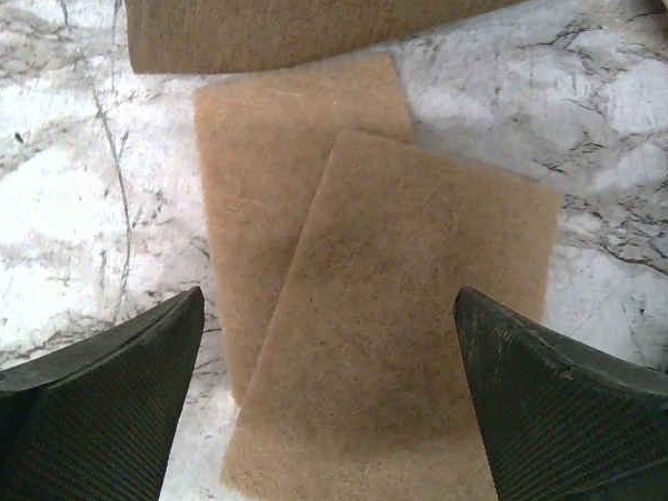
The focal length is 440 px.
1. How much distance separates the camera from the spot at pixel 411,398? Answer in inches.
Its depth is about 6.3 in.
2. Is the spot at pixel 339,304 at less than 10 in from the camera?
yes
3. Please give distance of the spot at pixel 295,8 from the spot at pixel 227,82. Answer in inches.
Around 2.0 in.
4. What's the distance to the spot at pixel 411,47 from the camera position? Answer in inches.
I'd estimate 8.7 in.
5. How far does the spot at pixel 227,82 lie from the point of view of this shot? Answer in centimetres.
Depth: 21.4 cm.
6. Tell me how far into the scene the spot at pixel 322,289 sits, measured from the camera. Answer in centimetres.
The depth is 17.2 cm.
